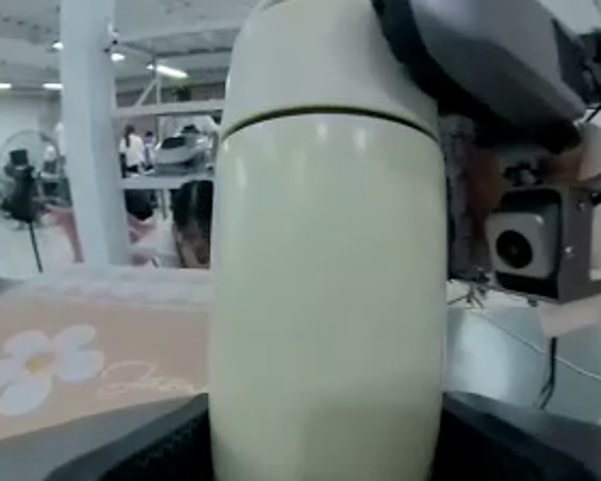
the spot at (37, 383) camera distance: 0.304 m
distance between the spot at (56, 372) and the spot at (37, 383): 0.026 m
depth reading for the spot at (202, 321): 0.448 m
